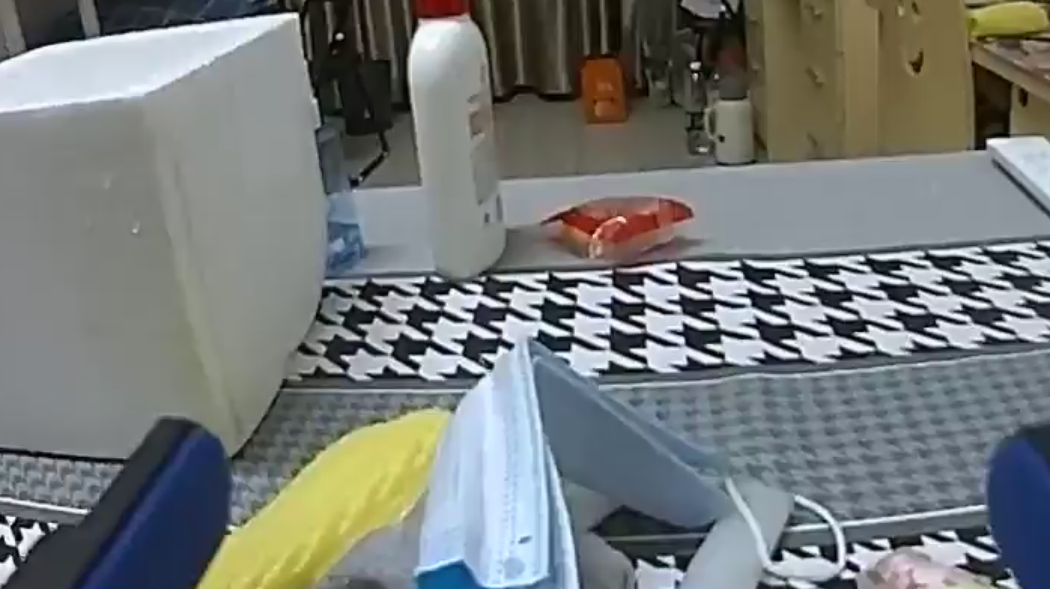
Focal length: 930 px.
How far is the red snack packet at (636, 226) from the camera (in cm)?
58.1
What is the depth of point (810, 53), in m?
2.195
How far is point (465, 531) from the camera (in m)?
0.221
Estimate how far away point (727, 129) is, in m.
3.031
